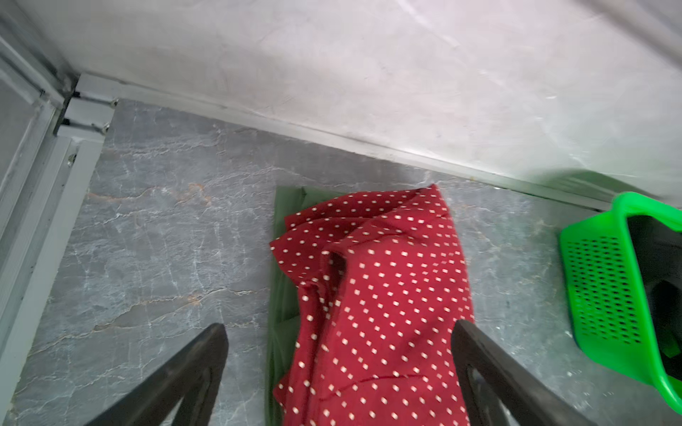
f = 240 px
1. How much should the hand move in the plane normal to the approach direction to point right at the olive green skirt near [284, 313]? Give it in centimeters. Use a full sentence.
To center the olive green skirt near [284, 313] on the tool axis, the gripper moves 5.5 centimeters left and 10.8 centimeters down.
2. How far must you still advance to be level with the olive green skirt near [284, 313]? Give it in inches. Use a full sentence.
The fingertips would draw level with the olive green skirt near [284, 313] after a forward move of 4.0 inches.
